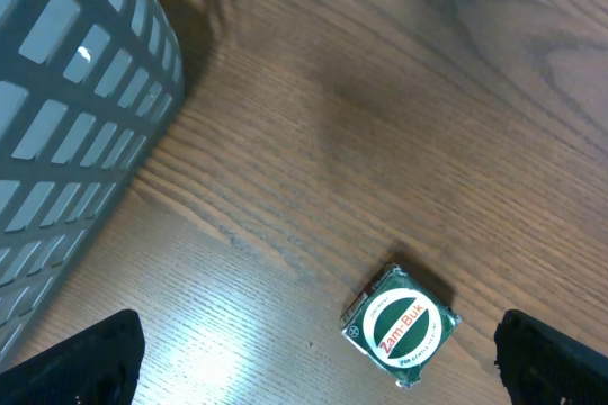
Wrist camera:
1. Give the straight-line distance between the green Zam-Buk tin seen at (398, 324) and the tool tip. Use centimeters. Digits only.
18.3
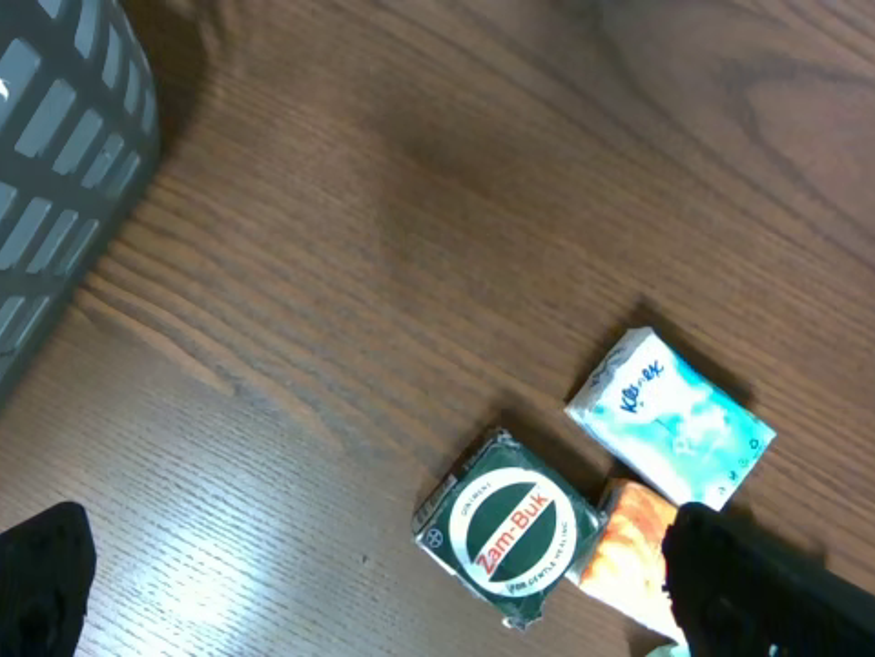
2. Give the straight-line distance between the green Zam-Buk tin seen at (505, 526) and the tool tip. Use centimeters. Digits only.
18.3
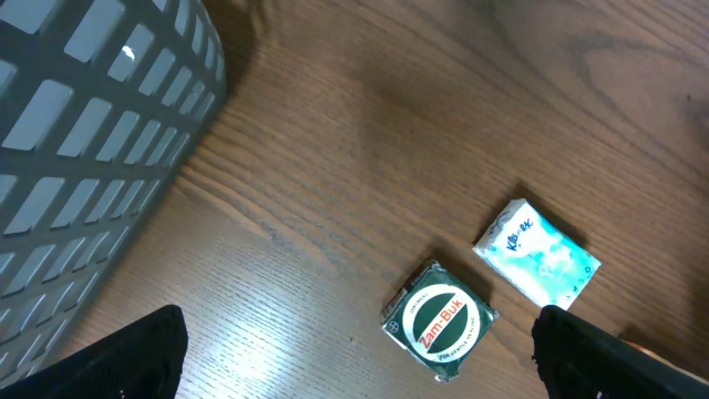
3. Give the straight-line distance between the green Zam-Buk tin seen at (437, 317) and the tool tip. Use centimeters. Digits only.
18.3
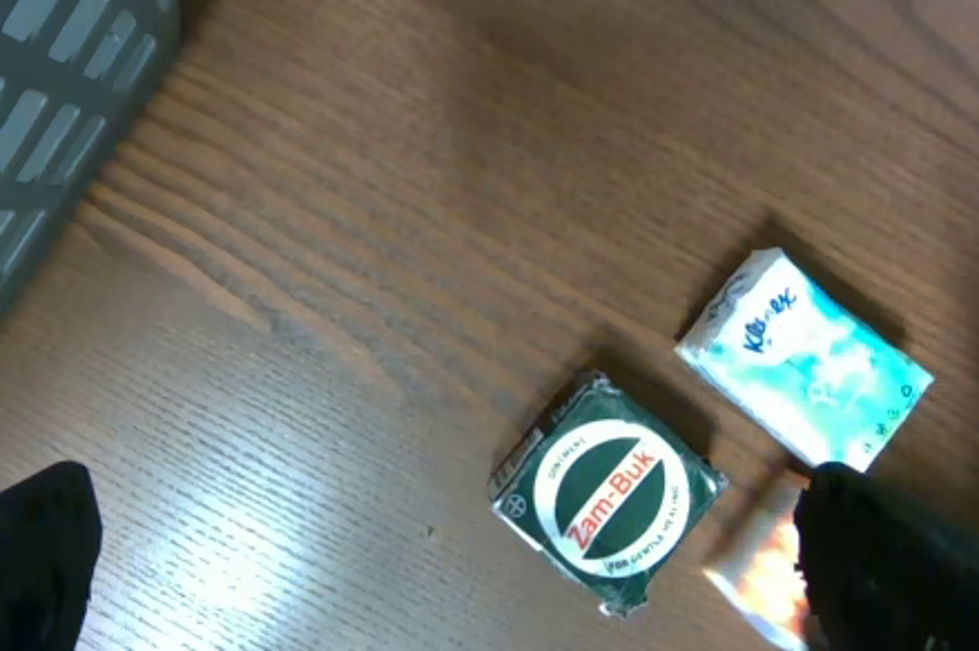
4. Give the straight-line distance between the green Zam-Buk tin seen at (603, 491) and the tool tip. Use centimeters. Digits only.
18.3
